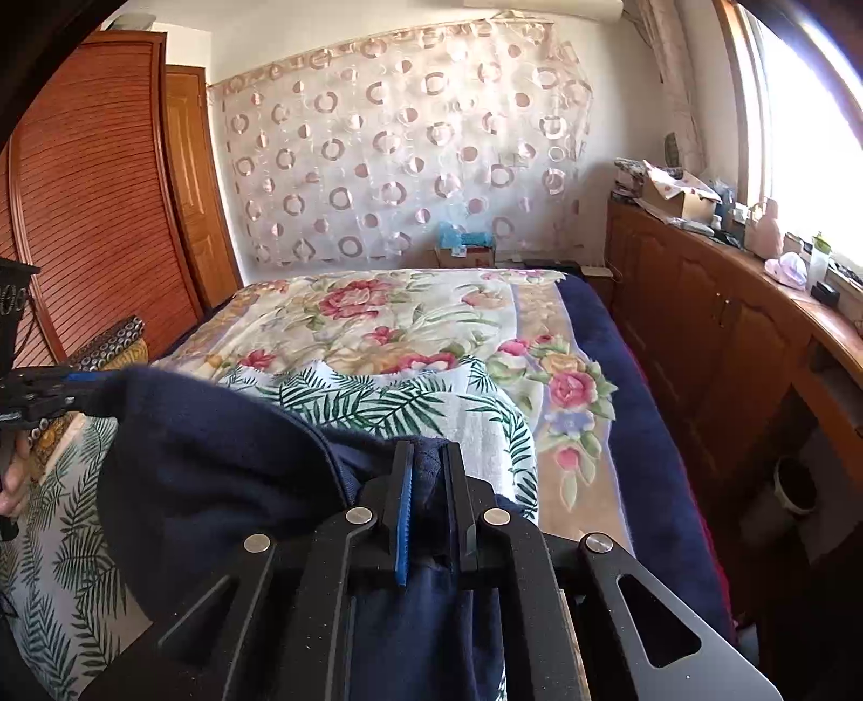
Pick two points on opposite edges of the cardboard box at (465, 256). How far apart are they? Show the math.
Actual span: about 29.3 cm
Edges: (437, 257), (494, 256)
Span in the image = sqrt((494 - 437)^2 + (257 - 256)^2) = 57 px
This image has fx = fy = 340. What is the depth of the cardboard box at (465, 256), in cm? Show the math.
Depth = focal length * actual span / span in the image = 340 * 29.3 / 57 = 174.8 cm
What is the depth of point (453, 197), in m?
1.672
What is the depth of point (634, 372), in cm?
69.5
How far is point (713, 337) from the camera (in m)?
0.817
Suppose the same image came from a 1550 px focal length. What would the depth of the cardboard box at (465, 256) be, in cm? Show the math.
Depth = focal length * actual span / span in the image = 1550 * 29.3 / 57 = 796.8 cm
